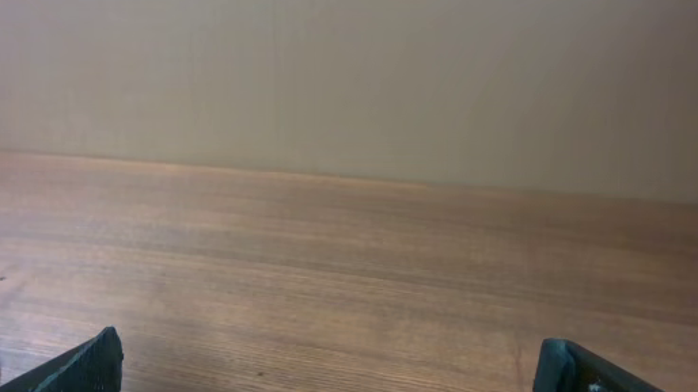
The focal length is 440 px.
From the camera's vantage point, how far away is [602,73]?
1.774 feet

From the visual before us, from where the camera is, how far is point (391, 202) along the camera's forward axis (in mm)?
573

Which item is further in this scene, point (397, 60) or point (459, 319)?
point (397, 60)

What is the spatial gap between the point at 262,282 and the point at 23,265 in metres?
0.248

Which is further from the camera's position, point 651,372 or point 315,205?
point 315,205

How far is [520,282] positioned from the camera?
42.5cm

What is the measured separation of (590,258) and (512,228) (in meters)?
0.085

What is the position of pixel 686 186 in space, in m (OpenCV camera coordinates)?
(0.438, -0.012, 0.581)

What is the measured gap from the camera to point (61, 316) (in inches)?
14.42

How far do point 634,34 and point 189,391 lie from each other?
58.9cm

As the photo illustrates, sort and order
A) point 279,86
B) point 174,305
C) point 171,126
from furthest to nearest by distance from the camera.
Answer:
point 171,126 > point 279,86 > point 174,305

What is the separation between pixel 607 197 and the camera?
0.598 metres

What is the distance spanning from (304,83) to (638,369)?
47.9cm

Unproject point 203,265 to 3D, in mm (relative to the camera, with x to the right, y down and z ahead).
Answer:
(-147, 70, 439)

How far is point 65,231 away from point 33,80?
0.323 m

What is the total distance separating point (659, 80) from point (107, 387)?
2.093ft

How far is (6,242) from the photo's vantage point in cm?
46.7

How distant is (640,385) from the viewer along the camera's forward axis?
0.072m

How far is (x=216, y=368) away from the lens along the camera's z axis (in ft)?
1.055

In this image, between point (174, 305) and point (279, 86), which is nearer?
point (174, 305)

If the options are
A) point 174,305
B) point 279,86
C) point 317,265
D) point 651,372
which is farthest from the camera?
point 279,86

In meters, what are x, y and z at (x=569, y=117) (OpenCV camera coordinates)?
(0.281, -0.100, 0.568)

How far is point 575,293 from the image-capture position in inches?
16.12
